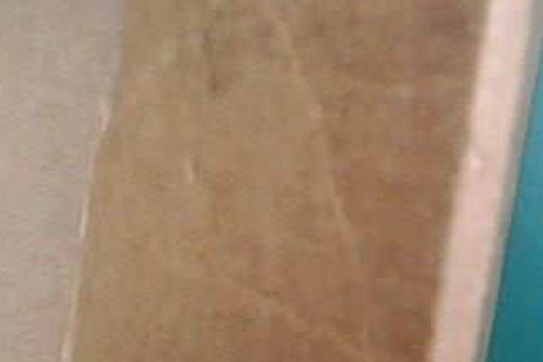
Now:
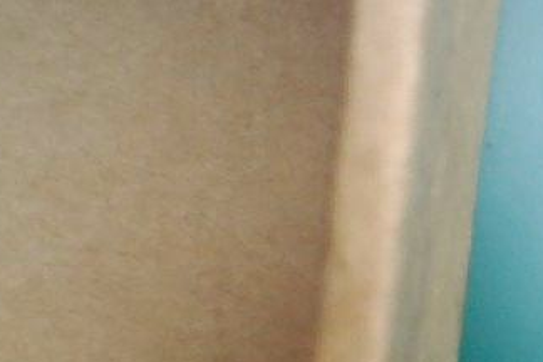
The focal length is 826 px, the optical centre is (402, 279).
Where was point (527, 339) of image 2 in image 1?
out of view
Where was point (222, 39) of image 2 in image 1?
out of view
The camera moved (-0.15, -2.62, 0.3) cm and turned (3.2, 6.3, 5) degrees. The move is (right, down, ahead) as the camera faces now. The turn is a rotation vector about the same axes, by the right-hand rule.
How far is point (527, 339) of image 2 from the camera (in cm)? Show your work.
Same point in image 1: out of view, so can't triangulate
Estimated depth ≈ 18.3 cm
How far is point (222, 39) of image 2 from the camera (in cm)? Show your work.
Same point in image 1: out of view, so can't triangulate
Estimated depth ≈ 15.2 cm
